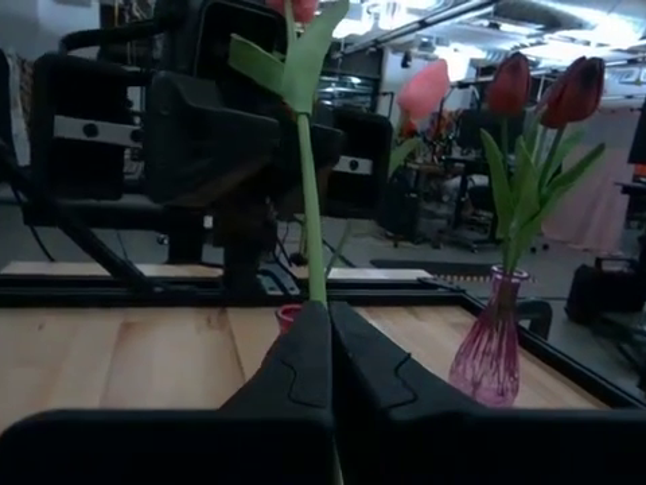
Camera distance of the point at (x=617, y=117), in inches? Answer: 177.7 in
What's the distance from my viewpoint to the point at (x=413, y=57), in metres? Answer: 5.309 m
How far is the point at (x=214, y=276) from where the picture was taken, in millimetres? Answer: 669 mm
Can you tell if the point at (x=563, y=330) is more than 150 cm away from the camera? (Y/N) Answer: Y
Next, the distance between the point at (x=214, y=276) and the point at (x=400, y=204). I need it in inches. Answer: 173.3 in
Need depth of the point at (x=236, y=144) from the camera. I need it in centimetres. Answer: 15.5 cm
